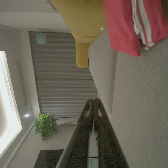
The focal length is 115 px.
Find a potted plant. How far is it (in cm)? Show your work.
Location: (45, 126)
Edge pixels: (45, 114), (46, 140)
Size in pixels = √((46 - 45)² + (140 - 114)²) = 26 px
Real size ≈ 77.3 cm
Depth = focal length × real size / size in pixels = 115 × 77.3 / 26 = 341.9 cm
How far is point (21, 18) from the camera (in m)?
1.91
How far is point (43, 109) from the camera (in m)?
4.20
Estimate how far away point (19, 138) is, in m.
3.34
